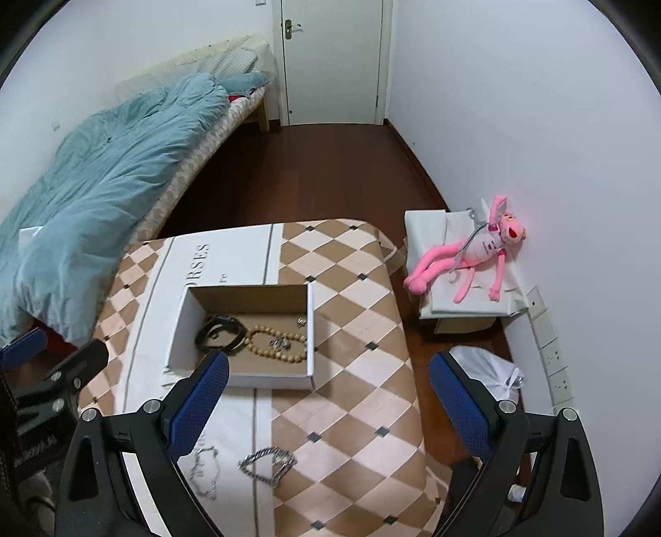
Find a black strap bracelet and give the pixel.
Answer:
(219, 333)

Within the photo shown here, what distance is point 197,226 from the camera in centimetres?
116.7

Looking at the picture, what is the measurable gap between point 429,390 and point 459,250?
45.0cm

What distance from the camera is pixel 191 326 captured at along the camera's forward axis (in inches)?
12.36

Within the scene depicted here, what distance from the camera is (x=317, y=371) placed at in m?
0.317

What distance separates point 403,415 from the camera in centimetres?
27.4

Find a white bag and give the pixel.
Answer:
[488,372]

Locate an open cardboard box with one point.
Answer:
(178, 326)

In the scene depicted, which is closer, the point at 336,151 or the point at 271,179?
the point at 271,179

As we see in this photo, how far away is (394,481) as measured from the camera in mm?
220

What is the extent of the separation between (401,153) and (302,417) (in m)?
1.844

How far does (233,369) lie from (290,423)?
4.21 inches

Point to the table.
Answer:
[351, 331]

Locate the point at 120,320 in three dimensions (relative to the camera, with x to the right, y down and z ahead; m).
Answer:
(-0.382, 0.072, 0.351)

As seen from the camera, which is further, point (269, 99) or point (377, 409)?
point (269, 99)

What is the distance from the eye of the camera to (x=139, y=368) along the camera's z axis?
303mm

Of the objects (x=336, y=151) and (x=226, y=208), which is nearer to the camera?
(x=226, y=208)

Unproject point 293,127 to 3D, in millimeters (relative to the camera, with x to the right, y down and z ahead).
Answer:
(-306, -1365, 1954)

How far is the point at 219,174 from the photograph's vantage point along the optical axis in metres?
1.468

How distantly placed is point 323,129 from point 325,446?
2.229 metres

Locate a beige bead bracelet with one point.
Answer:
(275, 343)

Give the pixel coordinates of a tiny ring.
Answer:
(302, 320)

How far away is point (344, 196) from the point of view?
1.286m
